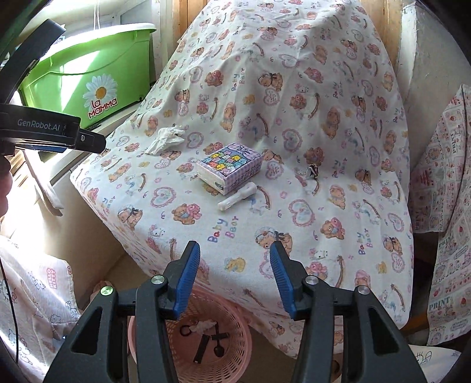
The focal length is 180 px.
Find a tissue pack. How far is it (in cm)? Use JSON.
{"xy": [230, 167], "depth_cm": 20.9}
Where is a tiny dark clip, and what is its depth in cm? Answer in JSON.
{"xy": [313, 171], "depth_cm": 23.8}
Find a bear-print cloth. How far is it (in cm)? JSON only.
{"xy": [294, 88], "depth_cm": 21.9}
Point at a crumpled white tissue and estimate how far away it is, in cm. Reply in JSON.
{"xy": [166, 140], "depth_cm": 28.4}
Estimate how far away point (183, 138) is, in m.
0.304
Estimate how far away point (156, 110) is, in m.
0.303
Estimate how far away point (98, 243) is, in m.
0.446
